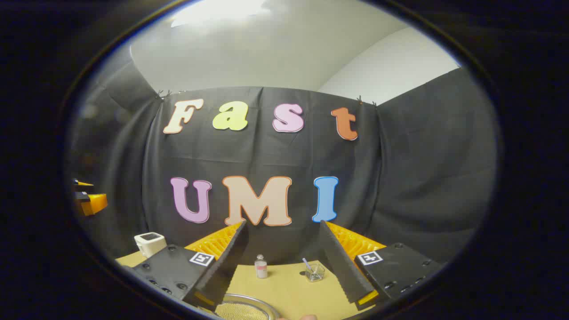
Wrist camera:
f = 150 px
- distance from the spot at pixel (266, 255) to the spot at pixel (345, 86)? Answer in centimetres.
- 231.2 centimetres
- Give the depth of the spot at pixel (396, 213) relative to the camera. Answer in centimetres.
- 58.1 centimetres
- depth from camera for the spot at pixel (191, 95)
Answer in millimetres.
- 659 millimetres
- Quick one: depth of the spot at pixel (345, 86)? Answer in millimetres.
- 1631 millimetres
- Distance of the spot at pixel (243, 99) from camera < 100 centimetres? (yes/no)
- yes
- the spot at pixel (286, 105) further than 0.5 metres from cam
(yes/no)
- yes
